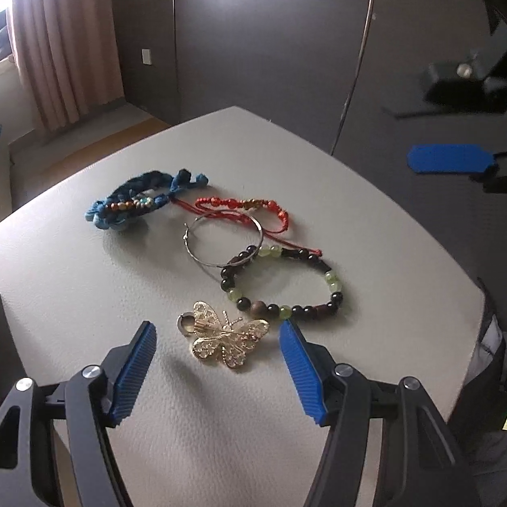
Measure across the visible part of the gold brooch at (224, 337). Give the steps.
Real span: about 4.4 cm
Opposite edges: (177, 323), (254, 346)
Span in pixels = sqrt((254 - 177)^2 + (346 - 323)^2) = 80 px
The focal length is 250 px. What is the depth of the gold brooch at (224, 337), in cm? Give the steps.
Distance from the camera = focal length * real span / span in pixels = 250 * 4.4 / 80 = 13.8 cm
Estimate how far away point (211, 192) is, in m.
0.191
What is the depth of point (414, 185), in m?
0.412
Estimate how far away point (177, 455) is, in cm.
9.3
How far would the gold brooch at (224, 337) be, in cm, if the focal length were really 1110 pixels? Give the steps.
Distance from the camera = focal length * real span / span in pixels = 1110 * 4.4 / 80 = 61.0 cm
